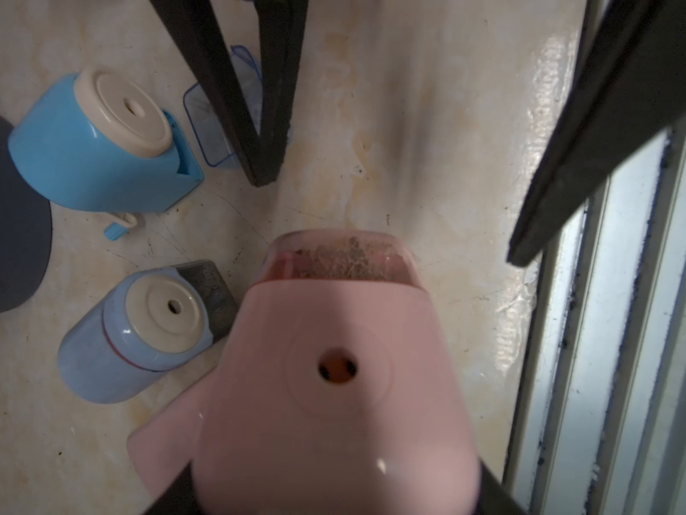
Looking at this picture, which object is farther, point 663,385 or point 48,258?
point 48,258

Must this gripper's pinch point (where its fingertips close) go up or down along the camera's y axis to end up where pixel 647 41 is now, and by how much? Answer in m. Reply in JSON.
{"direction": "up", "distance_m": 0.082}

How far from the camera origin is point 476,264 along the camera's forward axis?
184 mm

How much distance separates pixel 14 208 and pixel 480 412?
15.56 inches

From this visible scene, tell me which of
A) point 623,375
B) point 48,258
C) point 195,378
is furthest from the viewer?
point 48,258

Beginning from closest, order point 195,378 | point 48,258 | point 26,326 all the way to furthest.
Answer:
point 195,378 < point 48,258 < point 26,326

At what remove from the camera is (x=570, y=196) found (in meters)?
0.070

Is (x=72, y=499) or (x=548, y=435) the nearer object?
(x=548, y=435)

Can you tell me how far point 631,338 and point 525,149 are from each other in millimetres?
118

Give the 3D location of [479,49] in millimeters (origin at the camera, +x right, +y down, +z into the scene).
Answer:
(79, -113, 170)

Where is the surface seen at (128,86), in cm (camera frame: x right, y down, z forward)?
(-12.3, -9.2, 16.0)

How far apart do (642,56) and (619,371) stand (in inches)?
7.59

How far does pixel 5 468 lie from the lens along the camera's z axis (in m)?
0.321

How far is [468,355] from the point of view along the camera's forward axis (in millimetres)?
192

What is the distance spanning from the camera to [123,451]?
0.275m

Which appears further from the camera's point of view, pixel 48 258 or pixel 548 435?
pixel 48 258

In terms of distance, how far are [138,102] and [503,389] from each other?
27.6 cm

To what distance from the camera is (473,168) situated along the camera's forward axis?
17.8cm

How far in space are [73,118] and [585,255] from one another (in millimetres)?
287

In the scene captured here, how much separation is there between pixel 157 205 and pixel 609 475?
343mm

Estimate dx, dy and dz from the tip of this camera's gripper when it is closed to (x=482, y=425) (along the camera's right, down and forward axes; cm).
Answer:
(9.5, 5.4, 10.0)

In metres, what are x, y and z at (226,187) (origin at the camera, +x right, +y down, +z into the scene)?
(-0.090, -0.050, 0.217)

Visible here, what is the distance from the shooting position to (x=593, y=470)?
0.605 feet

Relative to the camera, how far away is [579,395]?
0.181 meters

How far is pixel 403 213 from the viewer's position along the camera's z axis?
190 millimetres

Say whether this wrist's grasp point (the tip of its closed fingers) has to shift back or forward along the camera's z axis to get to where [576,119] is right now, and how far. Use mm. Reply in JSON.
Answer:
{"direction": "back", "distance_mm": 33}

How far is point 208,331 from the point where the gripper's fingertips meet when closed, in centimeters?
10.9
